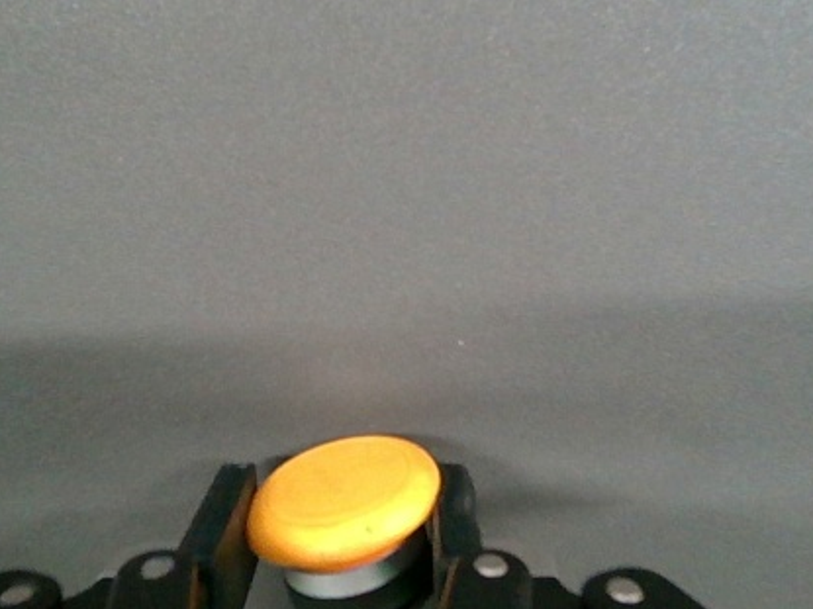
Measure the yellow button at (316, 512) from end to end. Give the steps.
Actual size ~ 3.9 cm
Endpoints: (249, 535), (439, 472)
Size in the image = sqrt((439 - 249)**2 + (535 - 472)**2) = 200 px
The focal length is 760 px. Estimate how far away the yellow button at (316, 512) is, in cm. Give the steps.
Distance = focal length * actual size / size in the image = 760 * 3.9 / 200 = 14.8 cm
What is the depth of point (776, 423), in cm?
16.7
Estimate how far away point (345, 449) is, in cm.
16.2
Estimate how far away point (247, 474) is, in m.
0.157
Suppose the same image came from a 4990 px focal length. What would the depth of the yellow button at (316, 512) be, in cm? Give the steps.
Distance = focal length * actual size / size in the image = 4990 * 3.9 / 200 = 97.3 cm
